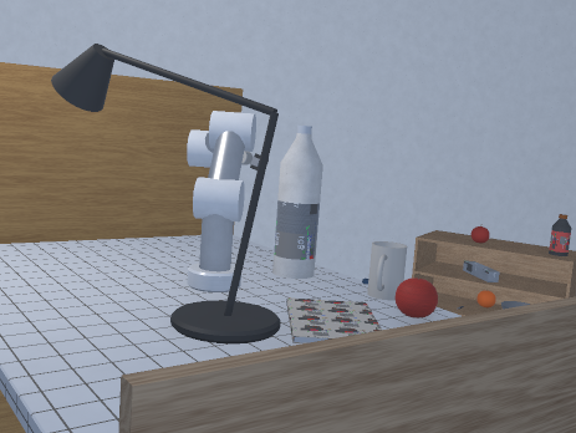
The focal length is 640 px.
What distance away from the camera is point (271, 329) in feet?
3.08

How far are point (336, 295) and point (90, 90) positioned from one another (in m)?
0.57

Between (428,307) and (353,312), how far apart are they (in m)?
0.13

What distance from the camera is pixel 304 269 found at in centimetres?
132.1

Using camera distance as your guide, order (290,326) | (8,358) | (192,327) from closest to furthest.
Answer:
(8,358), (192,327), (290,326)

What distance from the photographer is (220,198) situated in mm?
1150

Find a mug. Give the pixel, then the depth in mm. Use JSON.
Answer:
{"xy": [386, 269], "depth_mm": 1198}

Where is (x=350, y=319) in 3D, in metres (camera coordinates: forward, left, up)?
(1.030, -0.099, -0.164)

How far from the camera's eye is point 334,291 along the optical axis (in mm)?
1237

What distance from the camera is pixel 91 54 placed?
1041 millimetres

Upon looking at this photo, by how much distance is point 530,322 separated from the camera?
666 millimetres

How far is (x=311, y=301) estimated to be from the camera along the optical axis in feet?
3.66

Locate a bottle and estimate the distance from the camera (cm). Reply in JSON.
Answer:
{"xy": [297, 208], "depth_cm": 129.8}

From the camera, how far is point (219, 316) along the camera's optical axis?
0.97 metres

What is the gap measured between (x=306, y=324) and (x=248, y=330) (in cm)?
11.2

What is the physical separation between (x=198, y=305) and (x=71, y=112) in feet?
2.28

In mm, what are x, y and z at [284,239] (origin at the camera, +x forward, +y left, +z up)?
(1314, 8, -47)

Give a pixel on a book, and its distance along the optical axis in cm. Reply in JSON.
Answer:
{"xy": [329, 319], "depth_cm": 102.2}

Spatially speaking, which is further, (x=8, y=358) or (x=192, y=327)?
(x=192, y=327)

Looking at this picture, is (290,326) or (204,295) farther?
(204,295)
